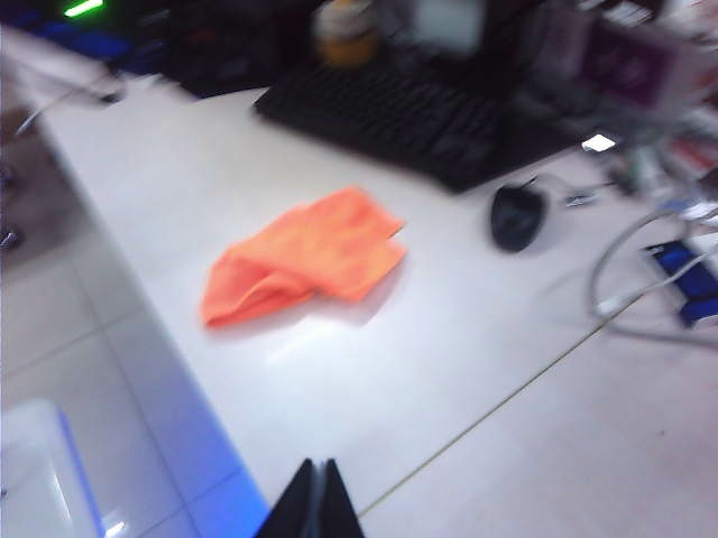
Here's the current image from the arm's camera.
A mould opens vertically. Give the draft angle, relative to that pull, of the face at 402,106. about 81°
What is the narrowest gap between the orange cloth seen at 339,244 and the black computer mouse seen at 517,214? about 0.10 meters
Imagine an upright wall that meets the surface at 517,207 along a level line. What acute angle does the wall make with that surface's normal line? about 10°
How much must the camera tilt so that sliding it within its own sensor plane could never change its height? about 42°
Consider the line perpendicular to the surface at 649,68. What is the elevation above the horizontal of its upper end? about 2°
